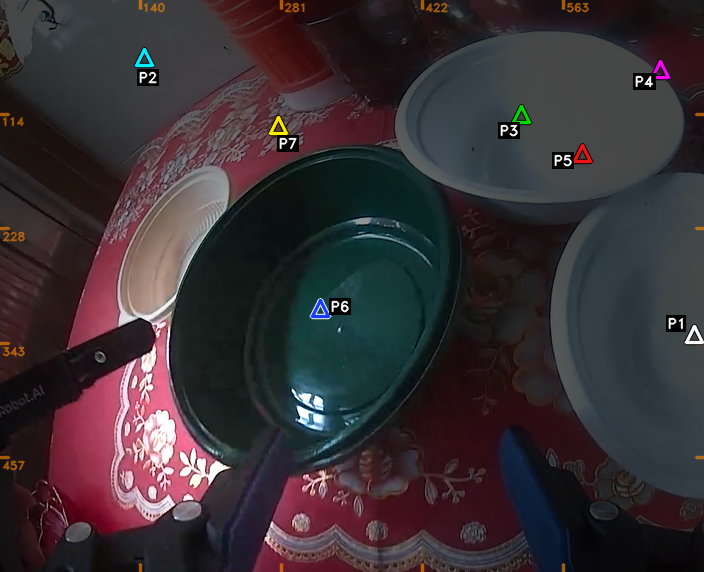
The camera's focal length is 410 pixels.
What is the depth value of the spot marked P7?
about 39.5 centimetres
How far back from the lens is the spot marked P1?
about 13.2 centimetres
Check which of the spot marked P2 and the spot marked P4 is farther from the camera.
the spot marked P2
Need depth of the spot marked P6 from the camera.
about 25.3 centimetres
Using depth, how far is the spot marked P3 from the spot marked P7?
about 25.5 centimetres
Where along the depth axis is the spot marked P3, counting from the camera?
about 22.6 centimetres
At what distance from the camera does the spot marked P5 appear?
about 20.5 centimetres
